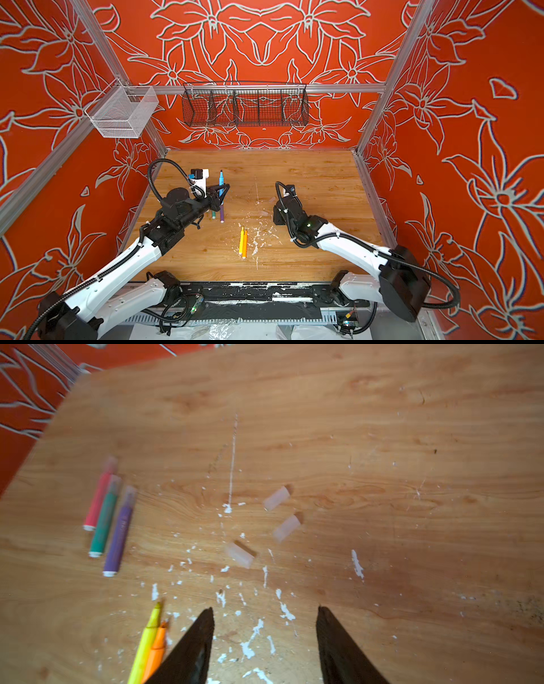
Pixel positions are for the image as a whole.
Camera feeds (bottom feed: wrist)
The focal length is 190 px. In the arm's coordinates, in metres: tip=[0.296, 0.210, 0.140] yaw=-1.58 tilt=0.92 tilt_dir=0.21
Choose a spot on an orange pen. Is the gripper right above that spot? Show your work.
Orange pen: at (156, 651)
Spot straight below the gripper: (296, 606)
Offset right in the picture: about -0.160 m
Offset up in the picture: about -0.042 m
Picture right, in the arm's axes = (cos(yaw), sin(yaw)) = (cos(-1.58), sin(-1.58)) = (-0.009, -1.000)
Picture up, in the arm's axes = (-sin(yaw), cos(yaw)) = (1.000, -0.009)
Move = offset right * picture right + offset up * picture up = -0.160 * (-0.009, -1.000) + (-0.042) * (1.000, -0.009) = (-0.041, 0.160) m
New position = tip + move = (0.296, 0.210) + (-0.041, 0.160) = (0.255, 0.370) m
Length of the move = sqrt((-0.041)^2 + 0.160^2) = 0.165 m
Lined up (within 0.02 m)? 0.165 >= 0.02, so no
